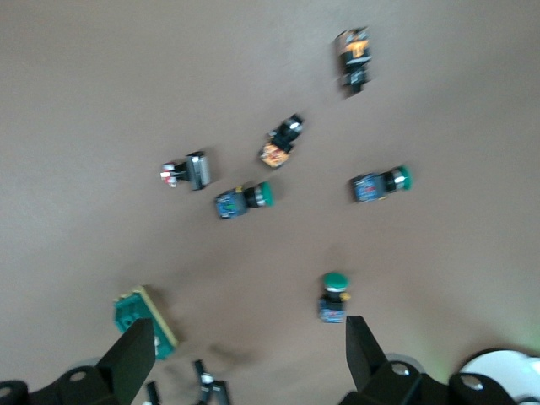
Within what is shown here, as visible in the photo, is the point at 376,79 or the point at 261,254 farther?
the point at 261,254

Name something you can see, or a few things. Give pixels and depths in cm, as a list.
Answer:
- switch (128,312): 48.7 cm

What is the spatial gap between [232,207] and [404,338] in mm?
390

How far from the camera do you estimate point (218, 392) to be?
0.527 m

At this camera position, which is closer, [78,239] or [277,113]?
[277,113]

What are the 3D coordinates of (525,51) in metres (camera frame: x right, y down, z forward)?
(0.350, -0.210, 0.448)

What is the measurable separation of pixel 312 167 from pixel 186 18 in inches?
10.23

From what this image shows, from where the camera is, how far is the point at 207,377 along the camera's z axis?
1.748 feet

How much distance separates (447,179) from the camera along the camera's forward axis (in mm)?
494

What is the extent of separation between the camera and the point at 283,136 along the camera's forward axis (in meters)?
0.441

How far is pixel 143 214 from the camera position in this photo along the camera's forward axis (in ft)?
1.602

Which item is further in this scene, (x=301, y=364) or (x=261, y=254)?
(x=301, y=364)

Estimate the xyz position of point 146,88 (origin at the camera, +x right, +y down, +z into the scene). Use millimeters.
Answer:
(-170, -157, 439)

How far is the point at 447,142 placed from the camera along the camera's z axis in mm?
478

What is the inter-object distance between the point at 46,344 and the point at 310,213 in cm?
49.2

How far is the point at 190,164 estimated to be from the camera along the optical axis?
440 mm

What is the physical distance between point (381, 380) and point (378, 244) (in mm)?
441

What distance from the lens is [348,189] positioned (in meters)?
0.492
